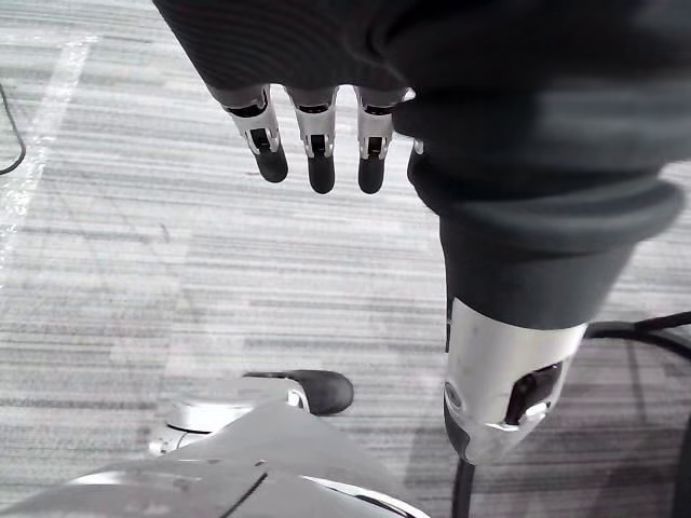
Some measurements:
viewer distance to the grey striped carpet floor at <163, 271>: 0.546 metres
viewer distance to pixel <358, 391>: 0.529 metres
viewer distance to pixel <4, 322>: 0.494 metres
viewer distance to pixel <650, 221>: 0.060 metres
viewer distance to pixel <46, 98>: 0.628 metres
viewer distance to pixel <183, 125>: 0.647 metres
